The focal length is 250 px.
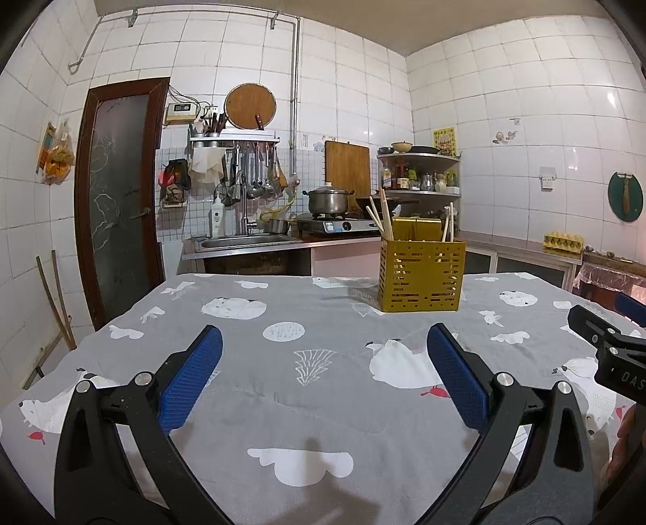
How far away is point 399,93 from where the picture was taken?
6.827 feet

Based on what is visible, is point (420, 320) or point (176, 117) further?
point (176, 117)

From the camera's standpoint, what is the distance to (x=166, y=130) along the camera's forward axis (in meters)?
1.209

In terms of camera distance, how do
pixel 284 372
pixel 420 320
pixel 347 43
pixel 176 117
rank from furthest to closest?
pixel 347 43, pixel 176 117, pixel 420 320, pixel 284 372

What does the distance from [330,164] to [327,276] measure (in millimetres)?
930

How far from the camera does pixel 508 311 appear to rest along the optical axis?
1.246 feet

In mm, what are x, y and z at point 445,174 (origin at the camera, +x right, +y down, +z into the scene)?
(1103, -744, 1963)

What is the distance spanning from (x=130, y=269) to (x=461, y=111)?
2.881 metres

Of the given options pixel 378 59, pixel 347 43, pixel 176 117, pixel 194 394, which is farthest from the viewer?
pixel 378 59

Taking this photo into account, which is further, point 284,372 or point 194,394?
point 284,372

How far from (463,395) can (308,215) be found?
166.1cm

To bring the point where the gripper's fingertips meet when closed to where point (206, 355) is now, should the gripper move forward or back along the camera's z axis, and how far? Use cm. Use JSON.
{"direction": "back", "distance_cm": 3.9}

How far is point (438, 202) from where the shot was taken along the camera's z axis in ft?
6.790

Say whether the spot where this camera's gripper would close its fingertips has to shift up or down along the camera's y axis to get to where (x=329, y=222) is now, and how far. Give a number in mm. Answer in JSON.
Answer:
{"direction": "up", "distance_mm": 224}

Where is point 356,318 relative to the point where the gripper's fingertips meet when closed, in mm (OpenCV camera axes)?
(55, 66, 272)

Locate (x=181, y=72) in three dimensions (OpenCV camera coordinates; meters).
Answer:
(-0.963, -1.259, 1.137)

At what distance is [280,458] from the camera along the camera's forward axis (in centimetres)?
14.3

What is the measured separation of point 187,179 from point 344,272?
1070 millimetres

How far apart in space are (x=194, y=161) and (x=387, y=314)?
1315mm

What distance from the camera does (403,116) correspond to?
2144 mm

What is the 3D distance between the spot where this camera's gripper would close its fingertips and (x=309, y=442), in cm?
12.0

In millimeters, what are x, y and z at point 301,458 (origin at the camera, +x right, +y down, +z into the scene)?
(-17, 154, 145)

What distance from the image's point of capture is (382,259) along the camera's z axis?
456mm

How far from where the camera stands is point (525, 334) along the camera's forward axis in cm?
28.7

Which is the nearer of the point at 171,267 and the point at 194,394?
the point at 194,394

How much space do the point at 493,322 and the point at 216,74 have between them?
6.387 feet

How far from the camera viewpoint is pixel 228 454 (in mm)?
140
